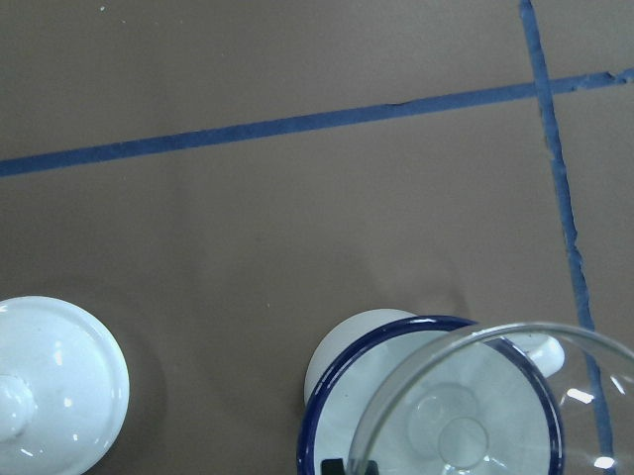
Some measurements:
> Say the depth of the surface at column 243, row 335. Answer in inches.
It's 11.0 in away.
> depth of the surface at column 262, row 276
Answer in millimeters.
Approximately 283 mm.
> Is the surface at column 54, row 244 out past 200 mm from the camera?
yes
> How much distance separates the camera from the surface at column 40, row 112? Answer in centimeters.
27.8 cm from the camera.
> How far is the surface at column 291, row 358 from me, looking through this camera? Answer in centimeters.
The depth is 28.2 cm.
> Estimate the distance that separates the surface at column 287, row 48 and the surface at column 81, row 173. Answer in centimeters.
It comes to 14.8 cm.
